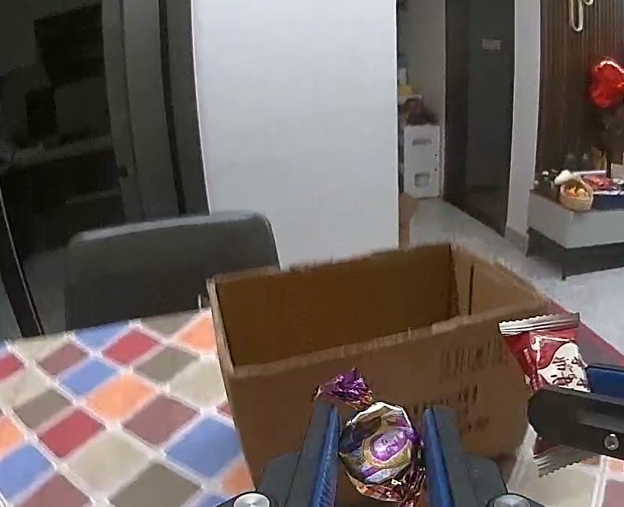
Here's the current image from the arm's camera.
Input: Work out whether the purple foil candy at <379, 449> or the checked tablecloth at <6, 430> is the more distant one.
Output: the checked tablecloth
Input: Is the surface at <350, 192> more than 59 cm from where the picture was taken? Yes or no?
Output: yes
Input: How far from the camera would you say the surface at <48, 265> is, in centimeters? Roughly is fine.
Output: approximately 287 cm
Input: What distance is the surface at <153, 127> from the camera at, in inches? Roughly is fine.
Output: approximately 55 in
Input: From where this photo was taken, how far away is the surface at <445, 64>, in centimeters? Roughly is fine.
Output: approximately 320 cm
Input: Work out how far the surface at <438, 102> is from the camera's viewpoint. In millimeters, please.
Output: approximately 3403 mm
